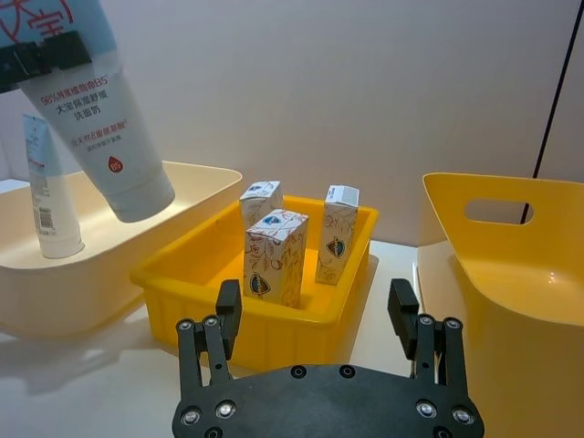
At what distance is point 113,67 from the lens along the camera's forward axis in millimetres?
230

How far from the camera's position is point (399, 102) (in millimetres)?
455

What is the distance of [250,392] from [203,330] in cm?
3.9

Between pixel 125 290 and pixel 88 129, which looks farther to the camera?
pixel 125 290

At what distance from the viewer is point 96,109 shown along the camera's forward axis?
230mm

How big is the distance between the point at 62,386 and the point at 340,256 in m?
0.272

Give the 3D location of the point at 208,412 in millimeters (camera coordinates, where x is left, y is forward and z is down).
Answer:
(26, 109, 59)

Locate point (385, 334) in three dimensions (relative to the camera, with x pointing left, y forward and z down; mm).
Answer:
(-88, 341, 110)

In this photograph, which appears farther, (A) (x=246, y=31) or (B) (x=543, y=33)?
(A) (x=246, y=31)

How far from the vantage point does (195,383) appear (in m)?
0.126

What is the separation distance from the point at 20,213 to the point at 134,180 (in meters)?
0.328

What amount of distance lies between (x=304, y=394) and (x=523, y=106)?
43.8 cm

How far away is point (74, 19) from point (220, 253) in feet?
0.887

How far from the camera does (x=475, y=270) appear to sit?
17.85 inches

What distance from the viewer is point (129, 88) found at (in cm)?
24.4

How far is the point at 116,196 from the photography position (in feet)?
0.865

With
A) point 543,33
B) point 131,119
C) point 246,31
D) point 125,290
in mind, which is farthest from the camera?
point 246,31

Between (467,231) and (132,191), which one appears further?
(467,231)

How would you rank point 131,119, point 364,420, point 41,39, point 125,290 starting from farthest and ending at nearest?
point 125,290 > point 131,119 > point 41,39 > point 364,420

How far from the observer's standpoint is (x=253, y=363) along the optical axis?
28.8 centimetres

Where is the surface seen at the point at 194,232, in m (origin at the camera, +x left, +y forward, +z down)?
(0.103, 0.375, 0.014)

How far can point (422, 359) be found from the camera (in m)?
0.131

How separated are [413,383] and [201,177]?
53.2 centimetres
